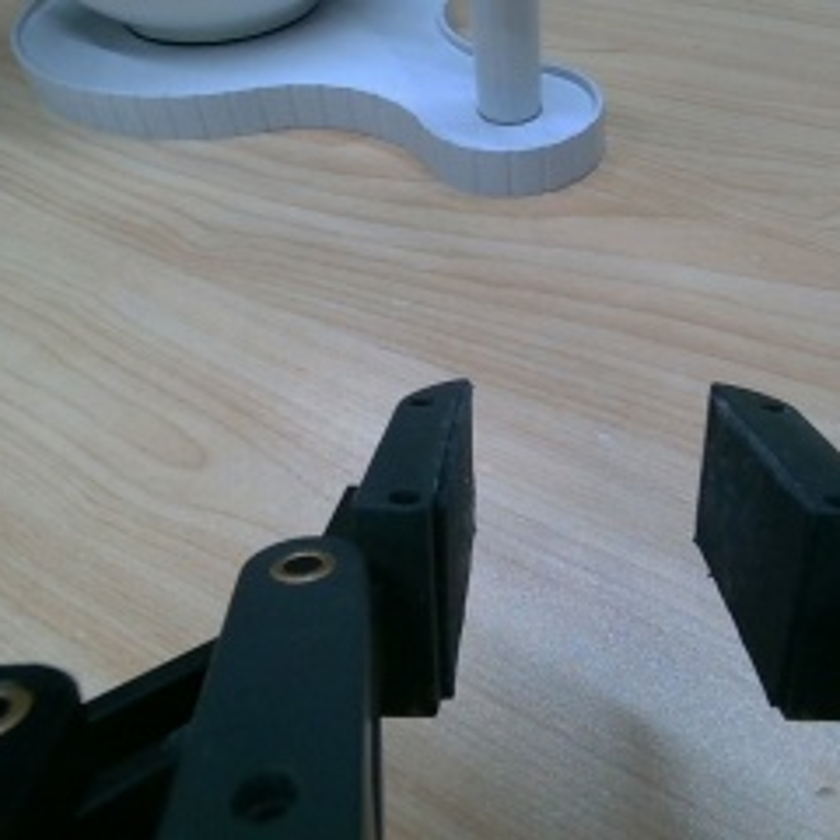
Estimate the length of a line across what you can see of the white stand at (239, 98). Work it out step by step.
Actual size: about 19.4 cm
Opposite edges: (43, 98), (600, 98)
Size in the image = 600 - 43 = 557 px
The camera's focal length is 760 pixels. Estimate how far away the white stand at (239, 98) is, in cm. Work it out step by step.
Distance = focal length * actual size / size in the image = 760 * 19.4 / 557 = 26.5 cm
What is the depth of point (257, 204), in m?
0.228
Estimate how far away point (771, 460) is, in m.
0.083
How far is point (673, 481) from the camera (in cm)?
15.7
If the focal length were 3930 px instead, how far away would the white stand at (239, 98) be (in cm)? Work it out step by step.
Distance = focal length * actual size / size in the image = 3930 * 19.4 / 557 = 136.9 cm
